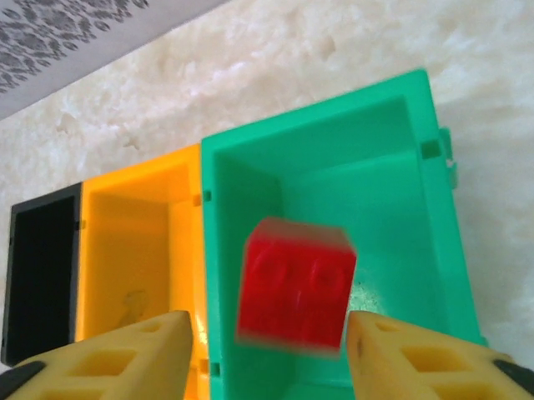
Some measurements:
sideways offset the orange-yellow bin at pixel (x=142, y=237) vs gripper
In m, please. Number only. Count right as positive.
-0.106
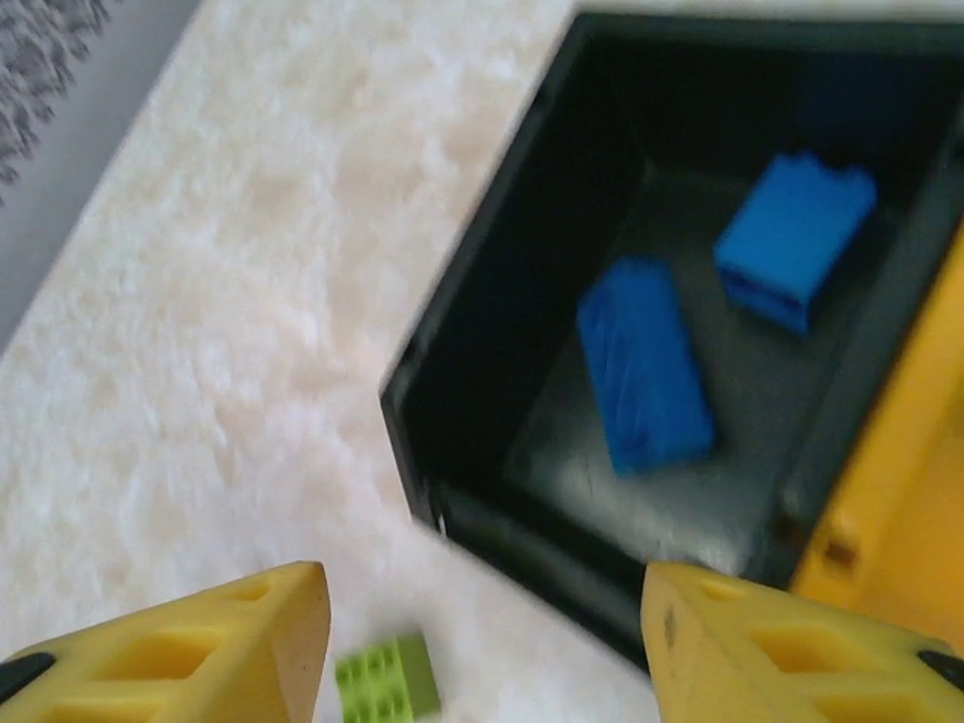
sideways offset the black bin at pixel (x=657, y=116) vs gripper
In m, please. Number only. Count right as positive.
0.062
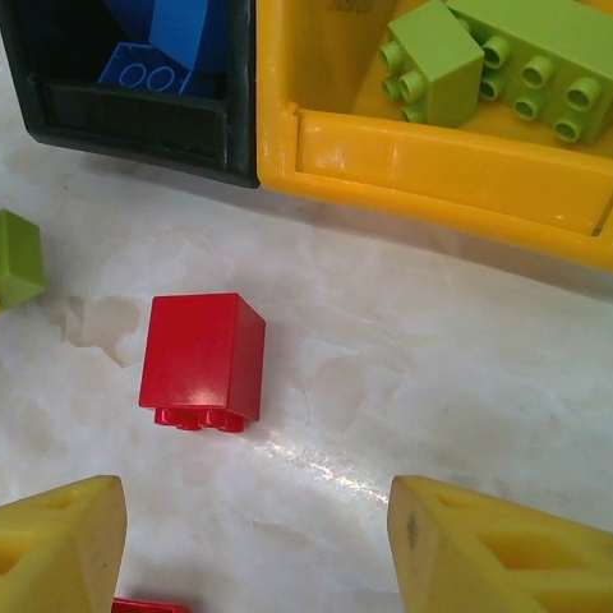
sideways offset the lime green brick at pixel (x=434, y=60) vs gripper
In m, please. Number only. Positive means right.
0.060
